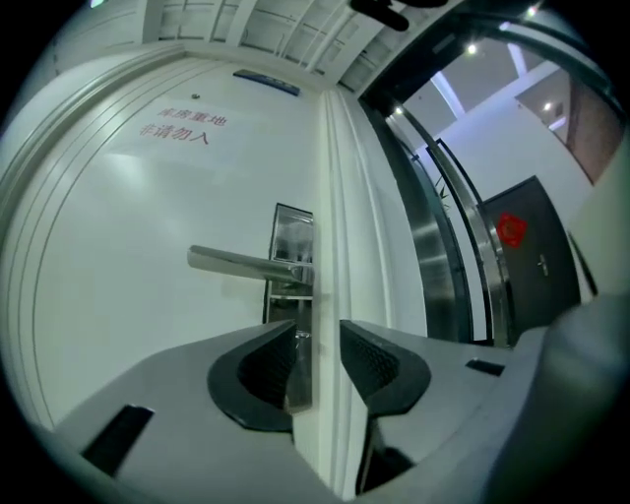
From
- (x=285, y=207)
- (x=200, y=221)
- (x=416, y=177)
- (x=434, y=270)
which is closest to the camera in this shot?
(x=200, y=221)

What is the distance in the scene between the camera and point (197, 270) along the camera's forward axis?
0.506 ft

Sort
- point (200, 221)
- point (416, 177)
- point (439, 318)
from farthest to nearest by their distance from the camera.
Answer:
point (416, 177) > point (439, 318) > point (200, 221)

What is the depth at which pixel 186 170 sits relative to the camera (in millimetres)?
177

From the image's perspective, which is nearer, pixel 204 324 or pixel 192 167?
pixel 204 324

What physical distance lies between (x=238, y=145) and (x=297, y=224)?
0.688 feet

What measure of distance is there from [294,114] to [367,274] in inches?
20.18

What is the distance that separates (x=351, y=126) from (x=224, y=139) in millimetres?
411

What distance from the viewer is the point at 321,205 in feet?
0.91

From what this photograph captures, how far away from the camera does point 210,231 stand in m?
0.17

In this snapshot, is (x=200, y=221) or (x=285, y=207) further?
(x=285, y=207)

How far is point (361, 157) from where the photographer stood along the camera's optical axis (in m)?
0.34

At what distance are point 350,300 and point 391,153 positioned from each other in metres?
0.63

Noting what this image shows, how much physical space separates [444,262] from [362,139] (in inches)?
19.84

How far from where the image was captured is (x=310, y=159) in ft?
1.05

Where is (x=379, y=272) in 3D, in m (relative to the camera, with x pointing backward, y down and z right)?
(-0.231, 0.034, 0.103)

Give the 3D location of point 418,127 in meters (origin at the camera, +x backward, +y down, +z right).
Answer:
(-0.423, -0.503, 0.412)

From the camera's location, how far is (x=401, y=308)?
0.27 metres

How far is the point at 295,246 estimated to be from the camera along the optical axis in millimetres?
226

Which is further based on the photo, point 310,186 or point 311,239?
point 310,186

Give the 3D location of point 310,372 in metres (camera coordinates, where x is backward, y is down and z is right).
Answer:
(-0.170, 0.165, -0.008)

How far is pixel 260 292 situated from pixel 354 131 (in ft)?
1.75

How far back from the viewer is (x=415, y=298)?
0.31 meters
